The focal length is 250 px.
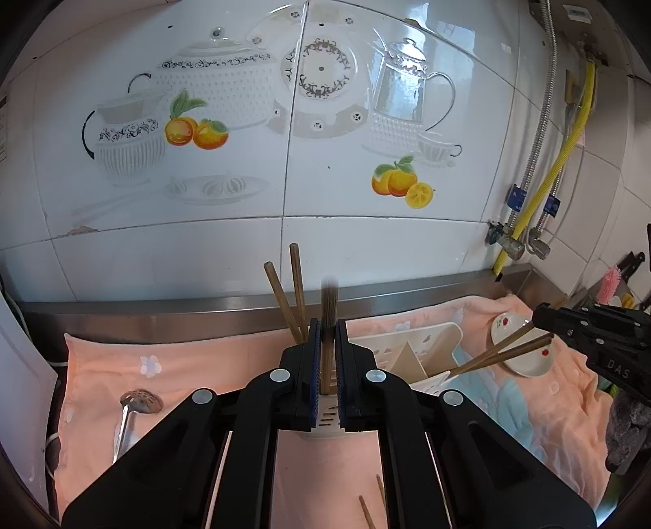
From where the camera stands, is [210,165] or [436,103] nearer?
[210,165]

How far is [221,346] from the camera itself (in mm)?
300

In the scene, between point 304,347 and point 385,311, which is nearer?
point 304,347

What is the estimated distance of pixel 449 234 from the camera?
36.6 centimetres

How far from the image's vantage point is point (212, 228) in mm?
251

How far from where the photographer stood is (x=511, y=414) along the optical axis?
288mm

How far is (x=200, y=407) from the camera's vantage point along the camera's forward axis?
61 mm

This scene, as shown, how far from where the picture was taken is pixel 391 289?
0.37 m

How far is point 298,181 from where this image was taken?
0.25 meters

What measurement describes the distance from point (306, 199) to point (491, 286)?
440 millimetres

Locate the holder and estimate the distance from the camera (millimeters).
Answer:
(407, 350), 272 millimeters

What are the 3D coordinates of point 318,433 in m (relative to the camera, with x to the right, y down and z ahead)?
(-0.011, 0.207, 0.254)

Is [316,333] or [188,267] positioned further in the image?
[188,267]

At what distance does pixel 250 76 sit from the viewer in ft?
0.57

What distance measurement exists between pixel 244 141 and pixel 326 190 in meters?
0.10

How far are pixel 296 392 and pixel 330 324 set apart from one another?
5.5 cm

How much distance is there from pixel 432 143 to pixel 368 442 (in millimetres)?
392

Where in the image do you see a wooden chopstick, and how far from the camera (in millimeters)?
(328, 309), 134 millimeters

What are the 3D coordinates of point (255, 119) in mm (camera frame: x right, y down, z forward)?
(-69, -135, 201)
